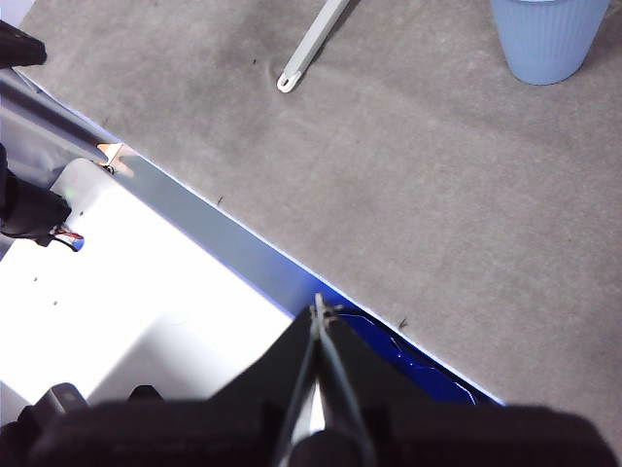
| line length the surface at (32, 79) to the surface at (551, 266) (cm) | 68.8 |
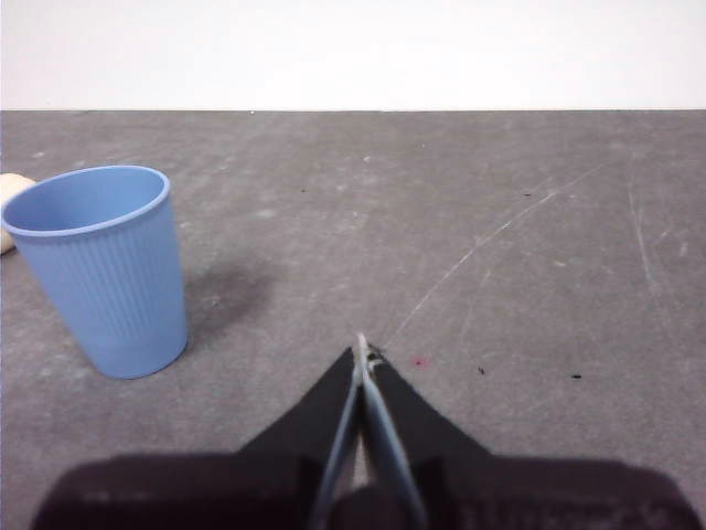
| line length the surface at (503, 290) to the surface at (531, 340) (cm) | 5.2 |
